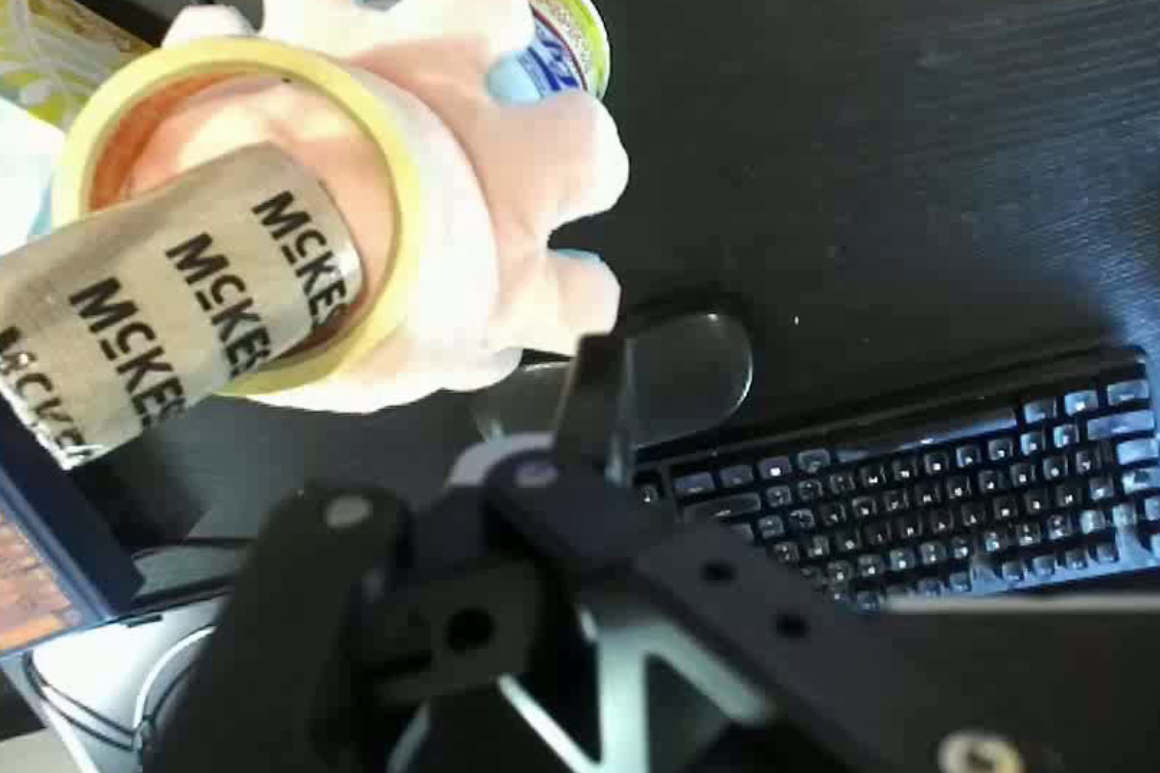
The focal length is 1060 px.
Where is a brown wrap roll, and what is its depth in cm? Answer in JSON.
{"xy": [183, 285], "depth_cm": 24.0}
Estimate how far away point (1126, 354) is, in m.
0.61
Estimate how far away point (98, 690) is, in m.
0.72
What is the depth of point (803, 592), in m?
0.09
